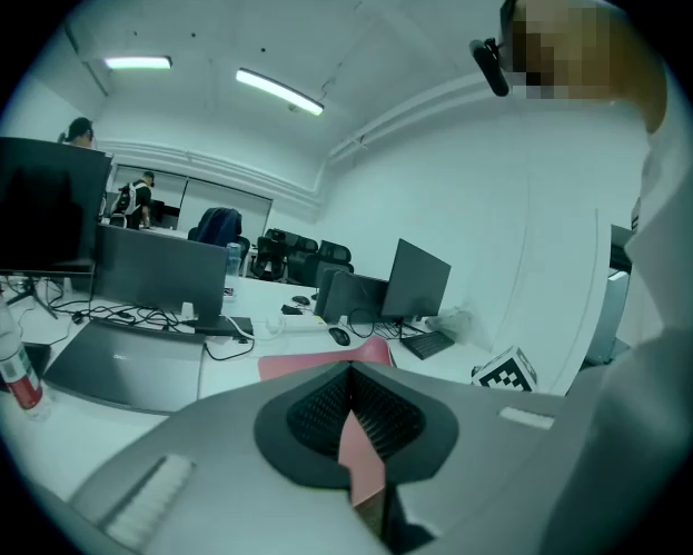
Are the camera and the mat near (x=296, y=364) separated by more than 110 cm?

No.

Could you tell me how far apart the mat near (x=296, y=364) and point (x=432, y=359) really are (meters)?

0.577 m.

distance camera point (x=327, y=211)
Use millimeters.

3252 mm.

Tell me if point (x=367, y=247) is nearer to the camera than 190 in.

Yes.

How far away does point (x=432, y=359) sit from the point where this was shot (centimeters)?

65.0 cm.

